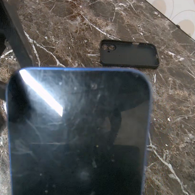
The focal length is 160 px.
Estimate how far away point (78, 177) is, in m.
0.08
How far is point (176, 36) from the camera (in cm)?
45.2
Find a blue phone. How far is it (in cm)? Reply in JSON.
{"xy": [77, 137], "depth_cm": 7.9}
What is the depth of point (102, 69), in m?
0.07
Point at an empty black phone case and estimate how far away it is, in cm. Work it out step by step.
Pixel: (129, 54)
Edge pixels: (99, 52), (158, 55)
Size in pixels = sqrt((158 - 99)**2 + (55 - 52)**2) = 59 px
Real size ~ 15.1 cm
Depth = focal length * real size / size in pixels = 160 * 15.1 / 59 = 40.9 cm
